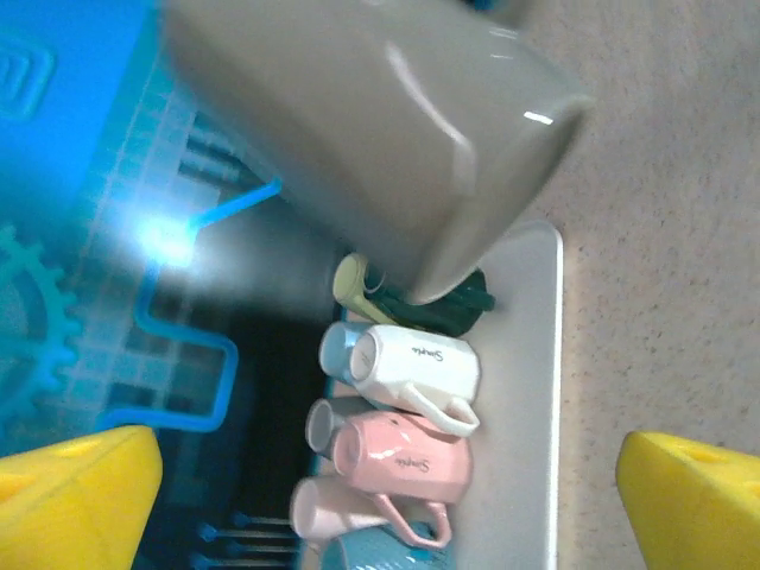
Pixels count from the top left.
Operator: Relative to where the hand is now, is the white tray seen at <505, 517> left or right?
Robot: right
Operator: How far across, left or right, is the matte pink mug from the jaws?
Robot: right by 2 mm
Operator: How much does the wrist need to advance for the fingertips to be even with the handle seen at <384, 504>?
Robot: 198 mm
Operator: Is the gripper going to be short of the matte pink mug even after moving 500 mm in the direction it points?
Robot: no
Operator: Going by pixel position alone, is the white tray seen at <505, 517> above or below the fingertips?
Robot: below
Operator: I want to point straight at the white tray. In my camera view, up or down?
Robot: down
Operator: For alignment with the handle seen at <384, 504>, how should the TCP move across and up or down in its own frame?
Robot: left by 1 mm, down by 273 mm
